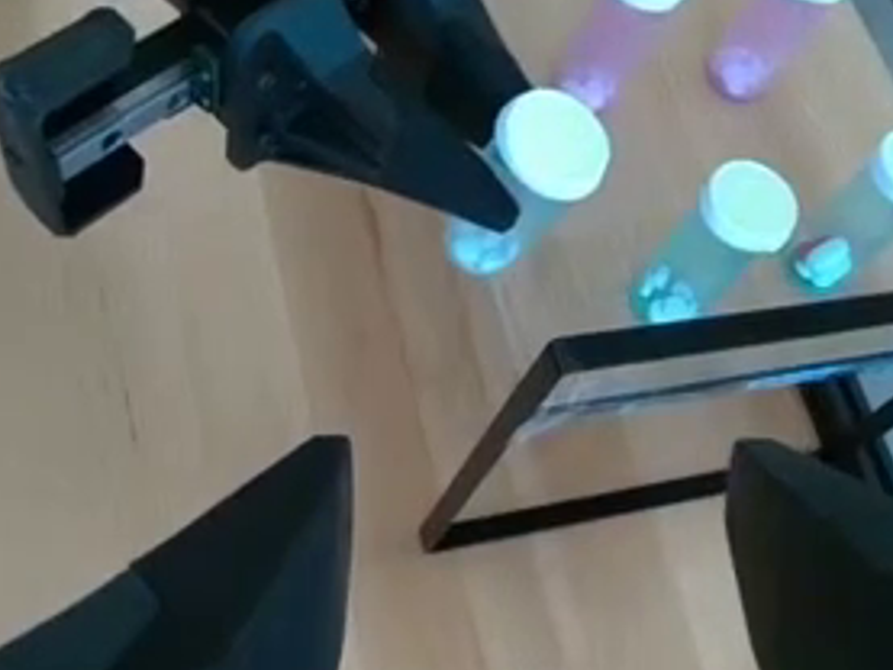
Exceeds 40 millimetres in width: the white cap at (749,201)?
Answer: no
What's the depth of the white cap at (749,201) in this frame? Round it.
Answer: 29 centimetres
